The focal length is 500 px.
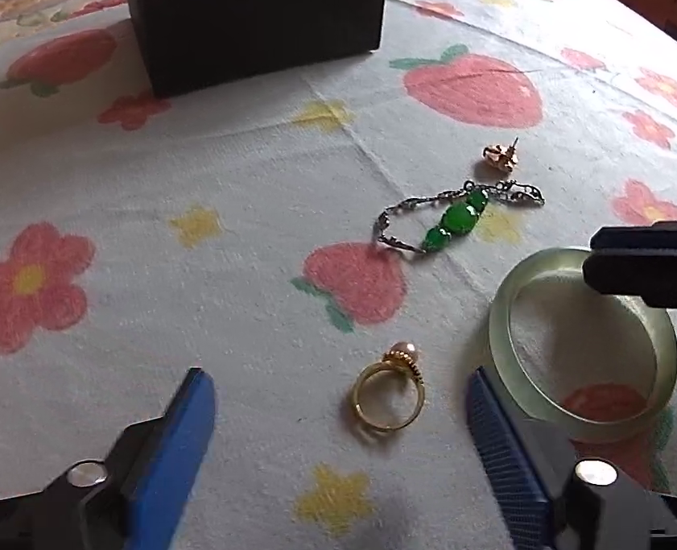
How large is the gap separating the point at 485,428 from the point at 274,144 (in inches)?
5.84

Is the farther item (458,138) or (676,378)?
(458,138)

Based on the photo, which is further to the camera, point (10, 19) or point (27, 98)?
point (10, 19)

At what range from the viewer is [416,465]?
0.416 feet

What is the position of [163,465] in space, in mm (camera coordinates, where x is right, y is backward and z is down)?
(-32, -83, 35)

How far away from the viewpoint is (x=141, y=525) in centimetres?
6.9

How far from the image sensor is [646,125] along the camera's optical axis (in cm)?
23.8

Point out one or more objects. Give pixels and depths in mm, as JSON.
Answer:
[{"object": "black box", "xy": [262, 17], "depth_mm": 210}, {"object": "pink pearl", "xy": [387, 399], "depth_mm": 138}, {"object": "flower-and-strawberry cloth", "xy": [37, 202], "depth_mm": 178}, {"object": "small gold earring", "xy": [499, 157], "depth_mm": 200}]

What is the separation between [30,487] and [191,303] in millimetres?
79

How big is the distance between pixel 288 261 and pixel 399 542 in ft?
0.315

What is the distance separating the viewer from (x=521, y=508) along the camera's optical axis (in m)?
0.074

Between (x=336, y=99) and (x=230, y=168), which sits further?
(x=336, y=99)

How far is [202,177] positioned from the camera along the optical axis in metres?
0.189

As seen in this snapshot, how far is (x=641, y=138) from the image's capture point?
0.749 feet

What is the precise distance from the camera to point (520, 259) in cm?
17.2

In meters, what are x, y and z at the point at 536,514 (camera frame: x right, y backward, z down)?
(0.031, -0.068, 0.039)

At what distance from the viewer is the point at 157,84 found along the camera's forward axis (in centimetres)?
21.5

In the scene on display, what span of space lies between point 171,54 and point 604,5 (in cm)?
39.1
